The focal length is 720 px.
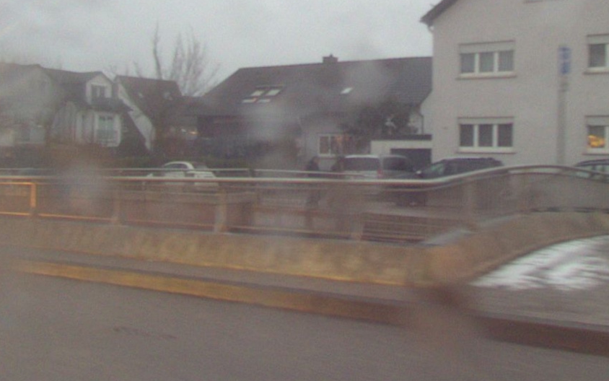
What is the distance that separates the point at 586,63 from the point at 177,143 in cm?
2821

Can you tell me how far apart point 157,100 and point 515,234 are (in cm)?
1771

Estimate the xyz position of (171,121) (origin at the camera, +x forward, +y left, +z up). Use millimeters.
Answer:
(25305, 4650, 2386)

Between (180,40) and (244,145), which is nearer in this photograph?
(180,40)

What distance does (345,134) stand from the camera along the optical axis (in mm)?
37968

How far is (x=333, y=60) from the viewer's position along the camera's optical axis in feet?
166

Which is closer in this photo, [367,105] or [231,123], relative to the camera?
[367,105]

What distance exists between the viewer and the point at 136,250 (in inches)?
369

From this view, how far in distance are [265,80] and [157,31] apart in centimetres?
2452

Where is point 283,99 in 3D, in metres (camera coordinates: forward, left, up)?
(45.87, 1.33, 5.65)

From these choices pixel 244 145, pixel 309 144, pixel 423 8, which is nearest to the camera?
pixel 423 8

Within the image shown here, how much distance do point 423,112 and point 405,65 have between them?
5.41 meters

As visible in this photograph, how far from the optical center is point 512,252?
26.5ft

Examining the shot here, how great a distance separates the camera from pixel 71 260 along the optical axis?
973cm

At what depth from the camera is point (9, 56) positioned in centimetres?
5132

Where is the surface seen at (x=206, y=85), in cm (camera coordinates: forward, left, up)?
(2416, 331, 346)

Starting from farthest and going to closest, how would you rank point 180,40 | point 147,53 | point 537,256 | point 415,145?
point 415,145, point 180,40, point 147,53, point 537,256

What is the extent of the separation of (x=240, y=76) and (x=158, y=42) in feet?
87.6

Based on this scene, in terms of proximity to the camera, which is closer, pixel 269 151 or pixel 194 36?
pixel 194 36

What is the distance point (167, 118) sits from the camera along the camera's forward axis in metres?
24.8

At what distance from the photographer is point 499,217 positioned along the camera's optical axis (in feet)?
28.5

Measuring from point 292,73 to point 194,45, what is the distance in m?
24.6

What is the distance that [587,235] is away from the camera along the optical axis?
10.4 m
